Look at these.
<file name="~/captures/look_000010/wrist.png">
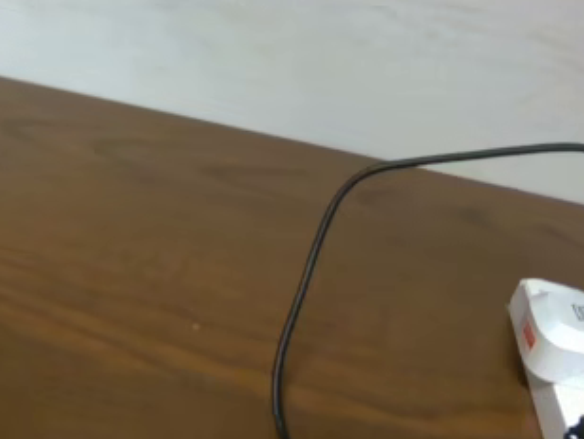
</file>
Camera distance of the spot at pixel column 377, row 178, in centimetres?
57.1
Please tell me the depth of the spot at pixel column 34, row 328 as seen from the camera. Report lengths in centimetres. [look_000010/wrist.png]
33.5
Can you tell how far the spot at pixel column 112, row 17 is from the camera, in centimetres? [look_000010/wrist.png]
59.4
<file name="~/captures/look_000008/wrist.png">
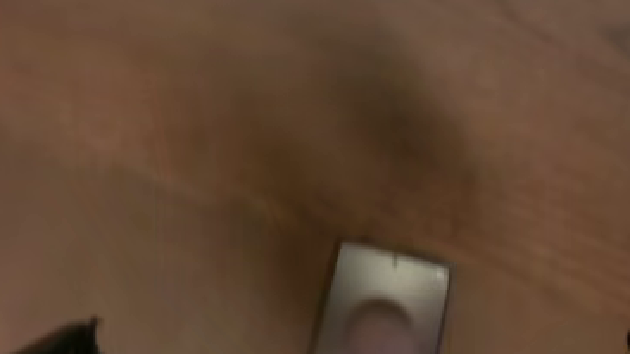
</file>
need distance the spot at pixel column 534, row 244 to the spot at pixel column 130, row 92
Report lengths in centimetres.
30.2
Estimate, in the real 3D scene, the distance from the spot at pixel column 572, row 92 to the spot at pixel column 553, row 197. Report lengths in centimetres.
9.7
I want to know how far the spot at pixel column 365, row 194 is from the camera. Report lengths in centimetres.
38.8
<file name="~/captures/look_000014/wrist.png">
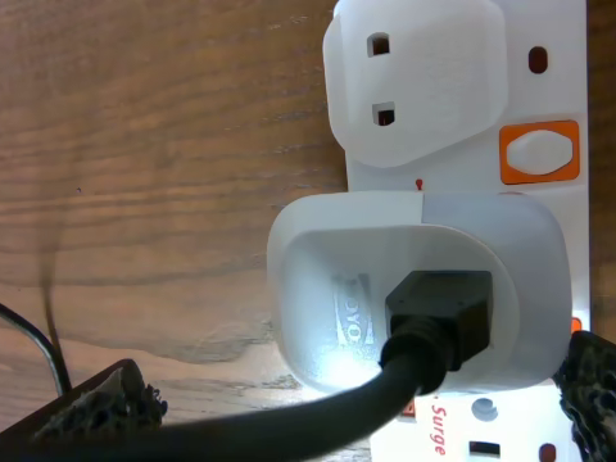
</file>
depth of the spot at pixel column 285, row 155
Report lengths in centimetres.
15.6
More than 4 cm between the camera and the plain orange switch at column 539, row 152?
Yes.
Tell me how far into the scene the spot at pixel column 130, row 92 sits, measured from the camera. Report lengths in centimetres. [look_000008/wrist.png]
40.4
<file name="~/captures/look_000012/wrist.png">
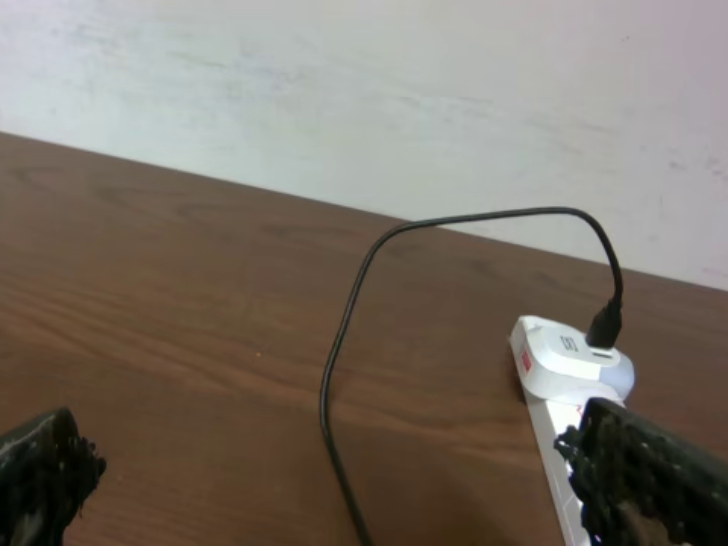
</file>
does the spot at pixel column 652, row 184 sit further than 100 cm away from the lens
No.
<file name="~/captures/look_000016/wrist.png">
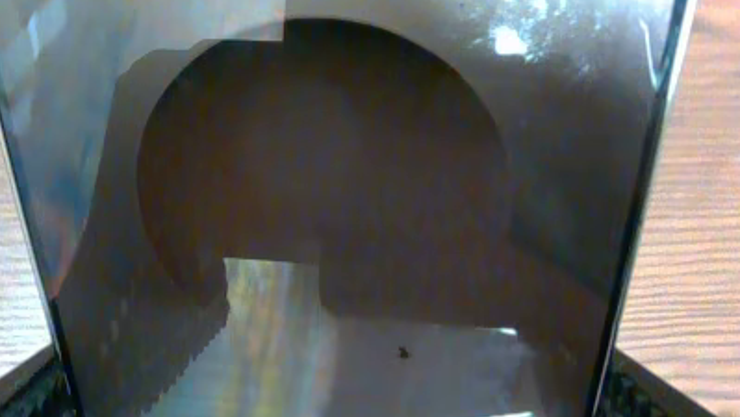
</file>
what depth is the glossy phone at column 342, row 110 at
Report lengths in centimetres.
7.4
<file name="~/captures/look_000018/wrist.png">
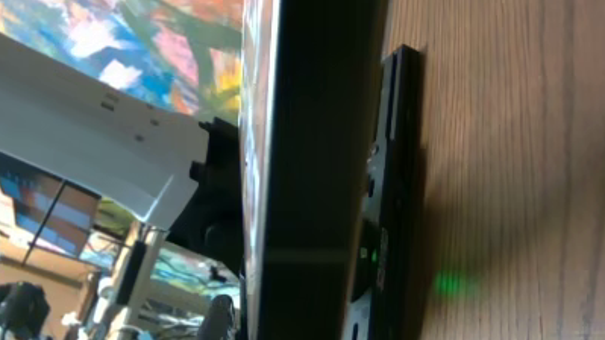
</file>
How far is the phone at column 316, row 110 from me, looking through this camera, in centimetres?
4.8
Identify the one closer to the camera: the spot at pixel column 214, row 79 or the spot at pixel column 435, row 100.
spot at pixel column 435, row 100
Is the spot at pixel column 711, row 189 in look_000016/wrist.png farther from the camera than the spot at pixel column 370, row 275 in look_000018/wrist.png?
No.
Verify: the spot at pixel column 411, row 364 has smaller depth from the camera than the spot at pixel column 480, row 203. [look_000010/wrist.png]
Yes.
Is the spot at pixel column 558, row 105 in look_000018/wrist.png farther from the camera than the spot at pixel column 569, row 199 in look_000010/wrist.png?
No.
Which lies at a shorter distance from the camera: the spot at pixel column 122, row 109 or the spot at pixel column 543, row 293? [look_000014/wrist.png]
spot at pixel column 543, row 293
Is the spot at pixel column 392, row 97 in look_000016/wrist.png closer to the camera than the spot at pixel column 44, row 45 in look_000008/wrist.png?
Yes.
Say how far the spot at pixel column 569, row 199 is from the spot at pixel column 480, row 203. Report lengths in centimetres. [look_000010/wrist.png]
11.5
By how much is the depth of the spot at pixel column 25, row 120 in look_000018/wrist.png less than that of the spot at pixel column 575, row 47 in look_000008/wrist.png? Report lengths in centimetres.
19.2
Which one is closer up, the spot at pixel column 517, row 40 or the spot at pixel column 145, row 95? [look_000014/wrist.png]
spot at pixel column 517, row 40
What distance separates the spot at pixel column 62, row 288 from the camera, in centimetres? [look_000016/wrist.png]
8.4
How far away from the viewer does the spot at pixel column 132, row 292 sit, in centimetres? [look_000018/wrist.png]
137.1
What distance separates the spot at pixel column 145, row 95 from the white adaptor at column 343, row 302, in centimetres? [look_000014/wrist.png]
12.9
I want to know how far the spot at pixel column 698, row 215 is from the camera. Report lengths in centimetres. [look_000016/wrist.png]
26.1
